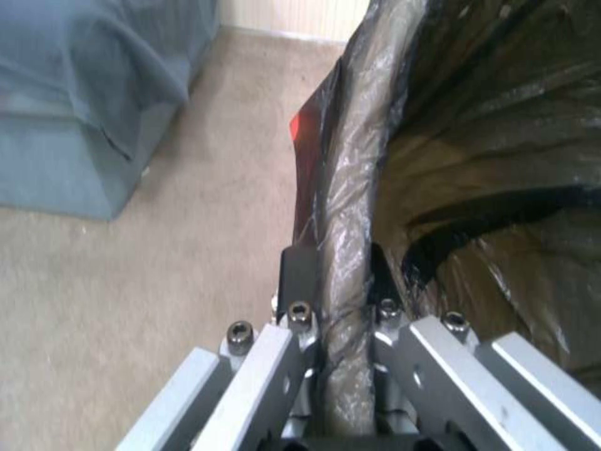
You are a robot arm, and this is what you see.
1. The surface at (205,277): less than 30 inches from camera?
yes
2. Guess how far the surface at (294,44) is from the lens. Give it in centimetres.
The surface at (294,44) has a depth from the camera of 107.5 centimetres.
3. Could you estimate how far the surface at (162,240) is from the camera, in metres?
The camera sees the surface at (162,240) at a depth of 0.542 metres.
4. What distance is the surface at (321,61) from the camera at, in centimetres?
The camera sees the surface at (321,61) at a depth of 102.5 centimetres.
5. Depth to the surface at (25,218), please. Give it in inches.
In this image, the depth of the surface at (25,218) is roughly 21.2 inches.
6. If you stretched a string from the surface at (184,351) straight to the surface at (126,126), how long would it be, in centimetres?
The distance of the surface at (184,351) from the surface at (126,126) is about 27.5 centimetres.
